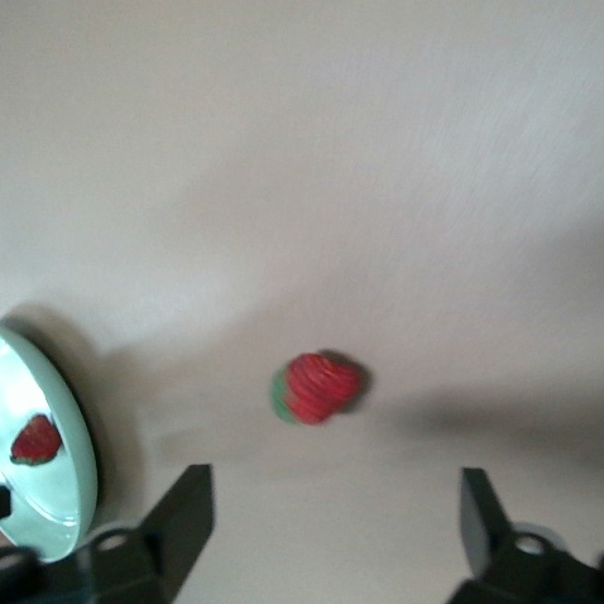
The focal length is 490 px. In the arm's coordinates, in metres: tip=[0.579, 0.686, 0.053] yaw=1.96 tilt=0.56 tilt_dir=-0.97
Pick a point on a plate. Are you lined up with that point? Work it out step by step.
Plate: pixel (54, 494)
Where the gripper would land: (425, 408)
Gap right in the image ≈ -0.337 m
Gap up in the image ≈ -0.153 m
Image right, in the arm's axes = (cos(yaw), sin(yaw)) = (cos(1.96), sin(1.96)) = (-0.379, 0.925)
Image up, in the arm's axes = (-sin(yaw), cos(yaw)) = (-0.925, -0.379)
Move = gap right × image right + gap up × image up = -0.337 × (-0.379, 0.925) + (-0.153) × (-0.925, -0.379) = (0.269, -0.254) m
Target = tip + move = (0.579, 0.686) + (0.269, -0.254) = (0.848, 0.432) m
Length of the move = √(0.269² + (-0.254)²) = 0.370 m
Lined up (within 0.02 m)? 0.370 ≥ 0.02, so no
